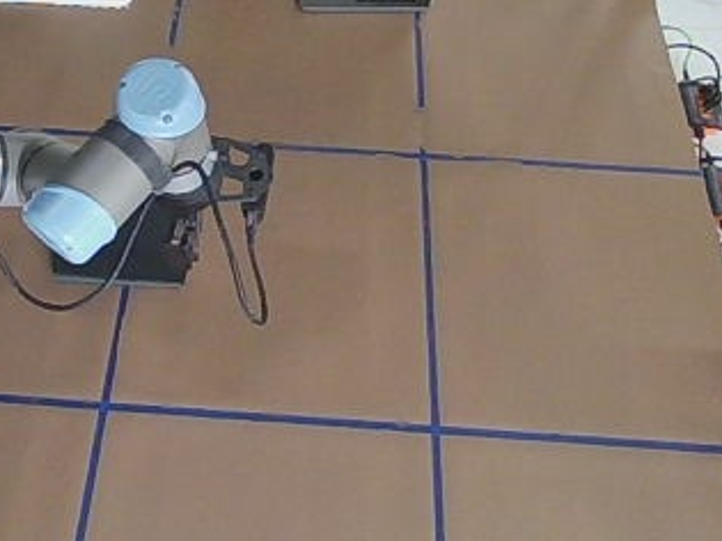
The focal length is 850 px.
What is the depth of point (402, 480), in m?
0.97
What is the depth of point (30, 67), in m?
1.34
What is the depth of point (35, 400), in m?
1.03
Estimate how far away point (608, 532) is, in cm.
94.0
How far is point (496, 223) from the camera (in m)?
1.17
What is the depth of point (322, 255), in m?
1.14
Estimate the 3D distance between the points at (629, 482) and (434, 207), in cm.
41.4
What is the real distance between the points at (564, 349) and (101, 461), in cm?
58.4
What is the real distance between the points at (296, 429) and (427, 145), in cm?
47.0
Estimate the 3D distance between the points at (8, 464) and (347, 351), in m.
0.42
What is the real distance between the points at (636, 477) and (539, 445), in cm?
11.1
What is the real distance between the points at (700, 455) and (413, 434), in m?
0.33
